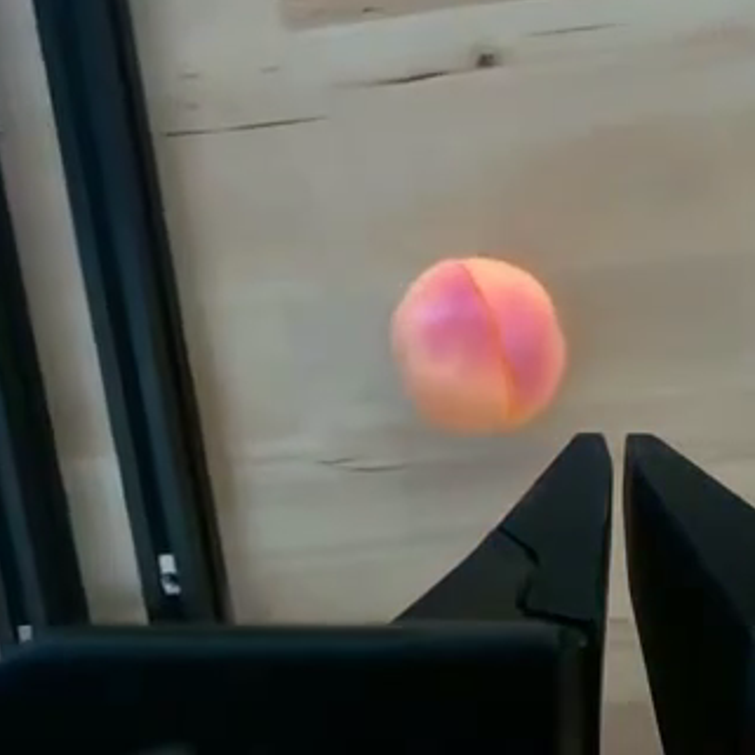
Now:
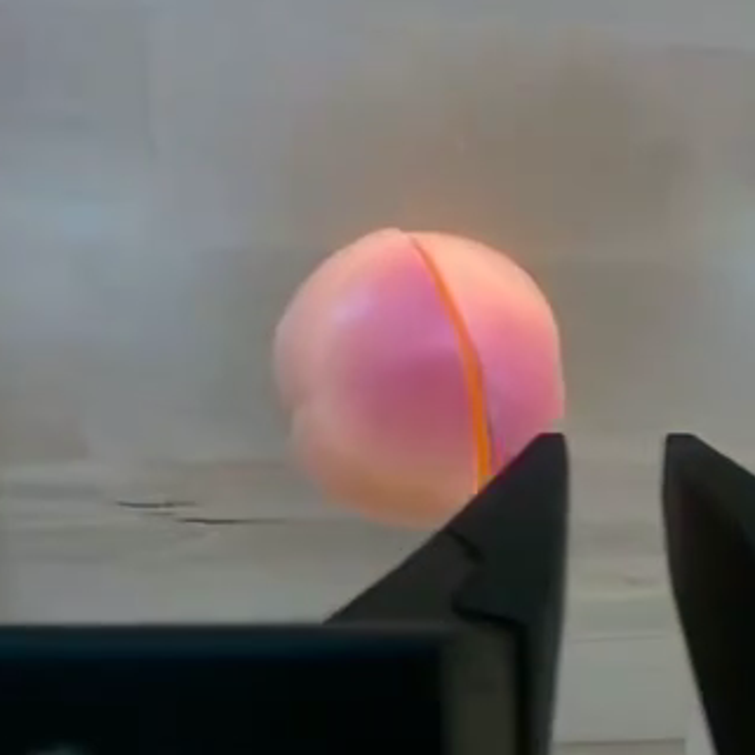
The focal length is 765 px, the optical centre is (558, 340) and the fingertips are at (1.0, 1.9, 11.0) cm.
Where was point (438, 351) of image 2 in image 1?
[480, 334]
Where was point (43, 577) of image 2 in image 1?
[278, 514]
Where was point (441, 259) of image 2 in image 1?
[476, 275]
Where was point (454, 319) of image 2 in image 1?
[487, 311]
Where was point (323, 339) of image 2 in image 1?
[411, 334]
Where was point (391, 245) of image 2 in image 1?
[446, 270]
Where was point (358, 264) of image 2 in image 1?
[428, 285]
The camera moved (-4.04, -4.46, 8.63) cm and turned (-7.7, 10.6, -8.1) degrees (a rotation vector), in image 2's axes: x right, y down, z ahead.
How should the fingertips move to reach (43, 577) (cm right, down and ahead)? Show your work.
Same point in image 1: (278, 514)
Lens distortion: small
Without the rotation = (278, 514) rotated by (7.7, -10.6, 8.1) degrees = (94, 365)
Disparity in y = 365 - 577 = -212 px
Pixels from centre = 365 - 340 = 25 px
Depth = (focal length * move down - pixels from centre * move ahead) / disparity = (765 * (-4.46) - 25 * 8.63) / (-212) = (-3411.9 - 215.75) / (-212) = -3627.65 / (-212) = 17.1 cm
Right of the camera ~ -11.7 cm
Down from the camera ~ 5.4 cm
From the fingertips = (right, down, depth) - fingertips = (-11.7, 5.4, 17.1) - (1.0, 1.9, 11.0) = (-12.7, 3.5, 6.1) cm
Between the fingers? no
